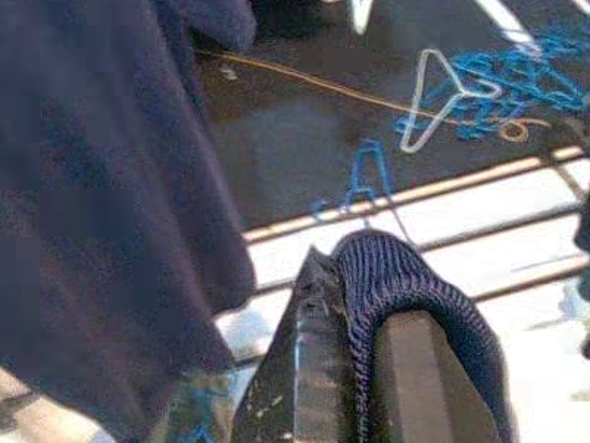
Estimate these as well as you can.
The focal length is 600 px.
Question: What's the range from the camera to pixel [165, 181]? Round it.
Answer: Approximately 0.52 m.

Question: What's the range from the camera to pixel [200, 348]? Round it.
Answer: Approximately 0.60 m.

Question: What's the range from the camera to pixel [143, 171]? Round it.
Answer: Approximately 0.49 m.

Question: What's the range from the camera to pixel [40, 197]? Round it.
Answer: Approximately 0.43 m.

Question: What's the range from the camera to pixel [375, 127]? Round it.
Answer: Approximately 1.23 m.

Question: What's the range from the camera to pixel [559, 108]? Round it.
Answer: Approximately 1.17 m.

